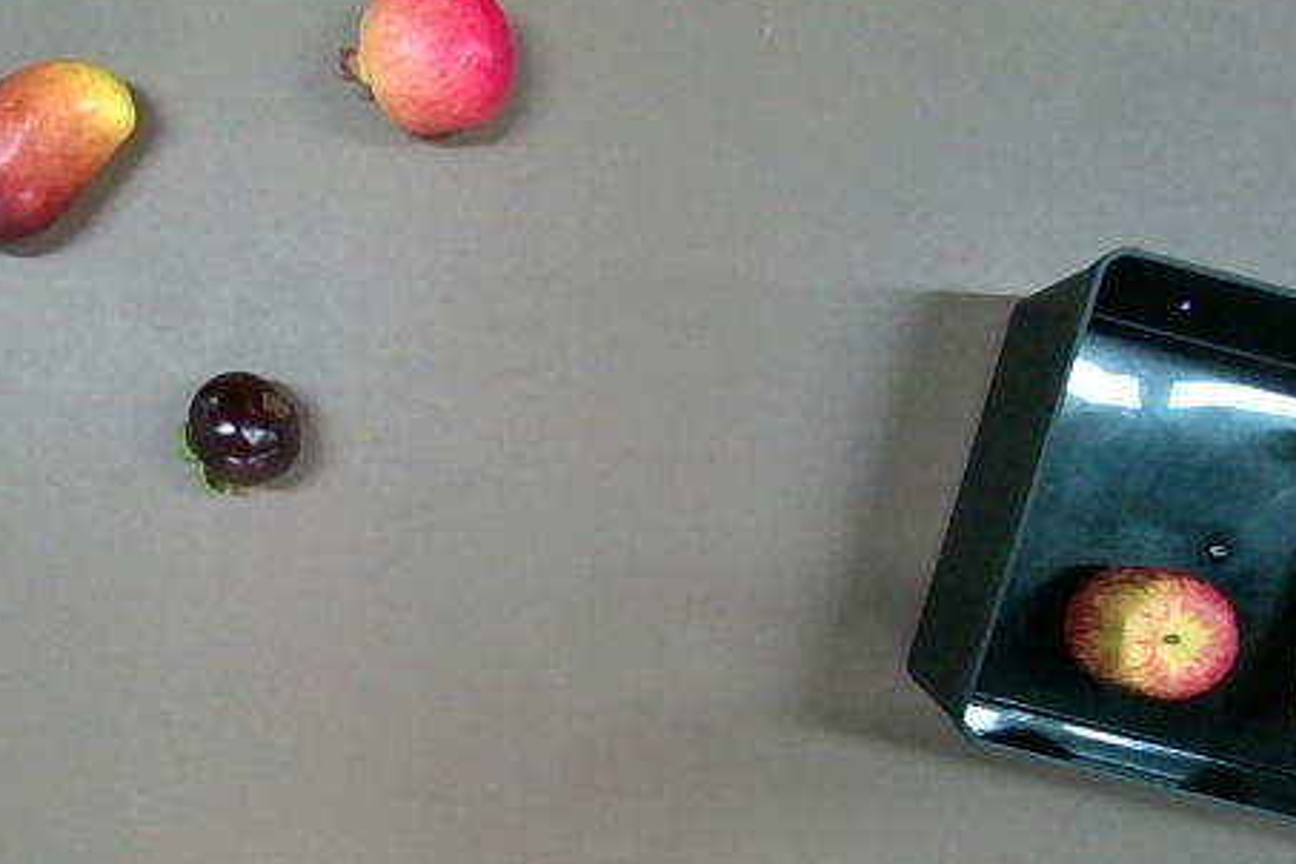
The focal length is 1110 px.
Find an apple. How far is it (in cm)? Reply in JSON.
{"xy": [1151, 627], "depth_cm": 55.8}
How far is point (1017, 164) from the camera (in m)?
0.595
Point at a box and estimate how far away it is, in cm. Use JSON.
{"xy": [1182, 413], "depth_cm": 60.8}
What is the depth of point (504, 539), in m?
0.627
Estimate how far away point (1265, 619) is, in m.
0.622
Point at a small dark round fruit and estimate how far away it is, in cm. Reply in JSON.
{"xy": [241, 433], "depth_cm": 57.1}
